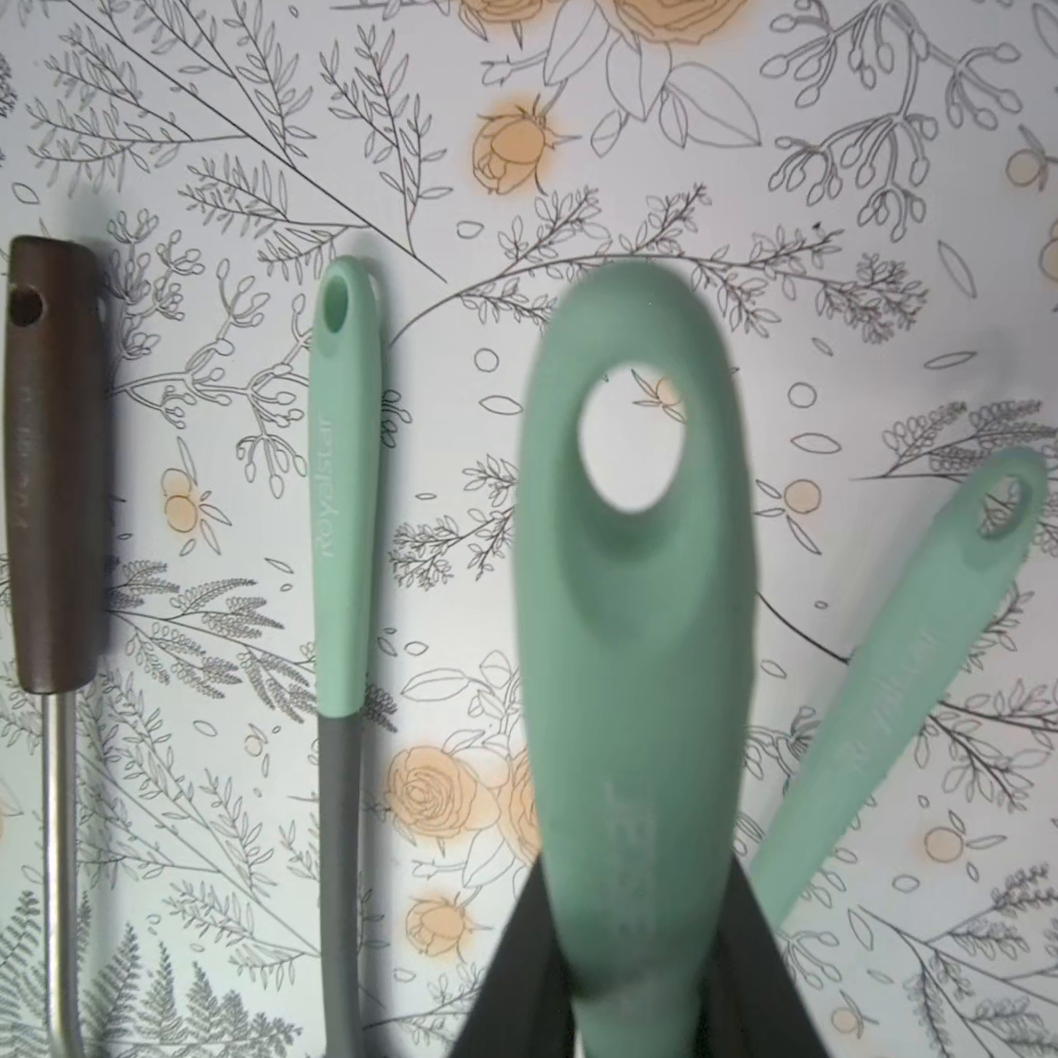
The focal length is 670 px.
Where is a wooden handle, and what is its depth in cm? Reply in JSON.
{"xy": [58, 360], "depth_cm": 17.9}
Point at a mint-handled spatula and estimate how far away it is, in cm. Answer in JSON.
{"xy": [965, 564], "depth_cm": 15.1}
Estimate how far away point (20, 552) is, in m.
0.185
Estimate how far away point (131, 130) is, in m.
0.182
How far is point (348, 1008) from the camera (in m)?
0.199
